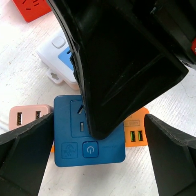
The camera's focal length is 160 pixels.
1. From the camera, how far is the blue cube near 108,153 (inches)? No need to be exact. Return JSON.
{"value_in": 5}
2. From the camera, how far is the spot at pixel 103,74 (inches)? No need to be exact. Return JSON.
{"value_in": 3}
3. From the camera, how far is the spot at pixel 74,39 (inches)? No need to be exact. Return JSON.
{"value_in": 3}
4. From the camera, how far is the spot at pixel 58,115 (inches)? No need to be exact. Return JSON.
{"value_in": 5}
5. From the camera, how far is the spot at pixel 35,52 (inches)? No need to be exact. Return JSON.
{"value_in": 10}
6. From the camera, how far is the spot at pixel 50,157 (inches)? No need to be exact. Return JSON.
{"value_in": 9}
